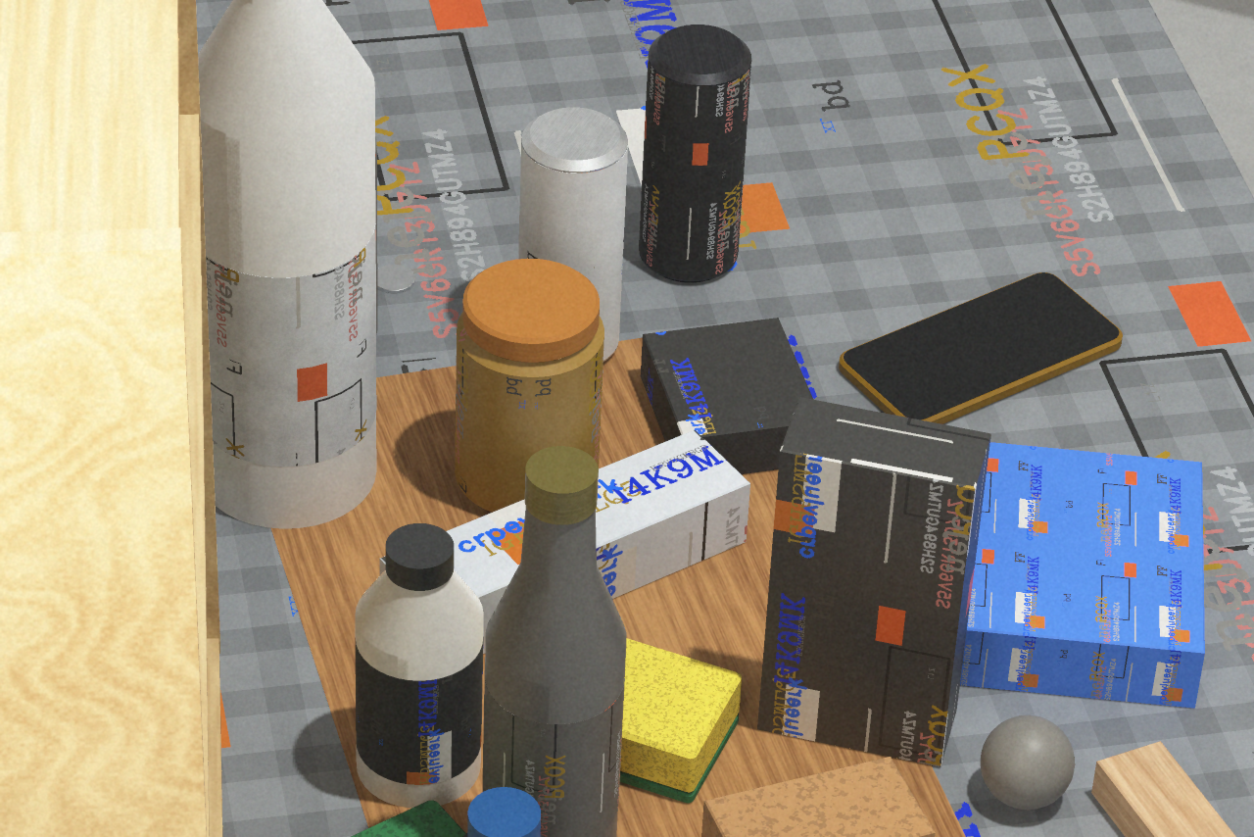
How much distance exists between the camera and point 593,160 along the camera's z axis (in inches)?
77.20

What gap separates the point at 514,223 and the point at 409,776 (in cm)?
44.3

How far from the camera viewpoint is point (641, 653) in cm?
183.9

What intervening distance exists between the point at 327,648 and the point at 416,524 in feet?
0.50

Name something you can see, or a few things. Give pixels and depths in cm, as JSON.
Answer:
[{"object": "bottle", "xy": [557, 660], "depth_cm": 166.3}, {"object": "ball", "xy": [1027, 762], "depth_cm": 178.7}]

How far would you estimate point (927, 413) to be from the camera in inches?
79.43

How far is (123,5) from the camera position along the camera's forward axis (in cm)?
120.3

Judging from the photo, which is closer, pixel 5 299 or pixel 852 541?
pixel 5 299

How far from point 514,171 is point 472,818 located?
2.050 ft

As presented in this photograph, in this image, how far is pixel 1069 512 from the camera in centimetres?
191.9

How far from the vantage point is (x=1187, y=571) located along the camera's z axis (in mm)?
1889

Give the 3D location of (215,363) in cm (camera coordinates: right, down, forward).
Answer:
(-19.6, -2.6, 189.3)

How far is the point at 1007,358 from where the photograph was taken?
80.87 inches

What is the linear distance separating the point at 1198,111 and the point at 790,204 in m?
0.25

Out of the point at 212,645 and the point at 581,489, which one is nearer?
the point at 581,489

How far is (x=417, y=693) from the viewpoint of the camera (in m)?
1.75

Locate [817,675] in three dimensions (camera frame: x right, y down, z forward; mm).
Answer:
(87, 117, 1816)

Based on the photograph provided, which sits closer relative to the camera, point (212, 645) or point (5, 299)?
point (5, 299)
